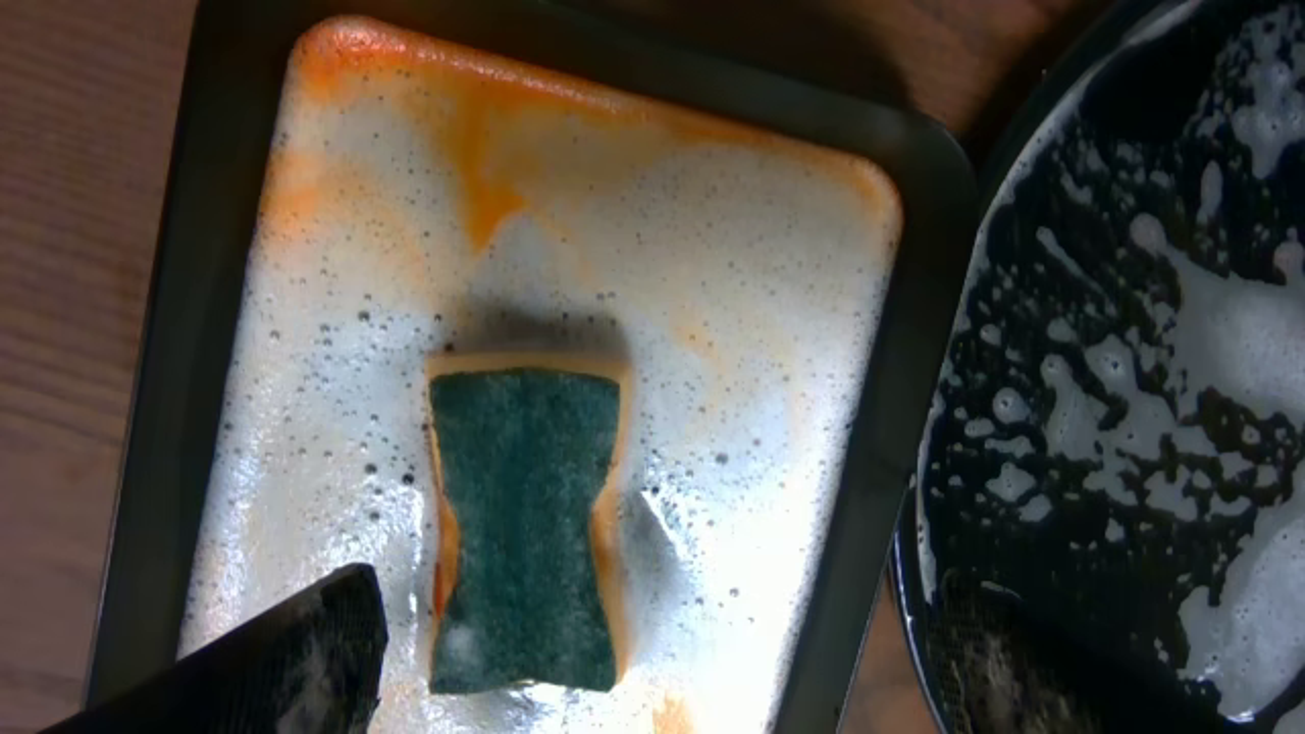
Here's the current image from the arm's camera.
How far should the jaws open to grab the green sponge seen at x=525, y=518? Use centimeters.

Looks like 4.8 cm.

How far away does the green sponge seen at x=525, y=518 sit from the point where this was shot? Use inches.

It's about 6.7 in away.

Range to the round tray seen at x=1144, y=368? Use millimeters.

Somewhere near 221 mm.

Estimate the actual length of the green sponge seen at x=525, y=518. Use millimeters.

Approximately 88 mm.

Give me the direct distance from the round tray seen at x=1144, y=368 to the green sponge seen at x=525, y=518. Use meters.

Looks like 0.209 m.

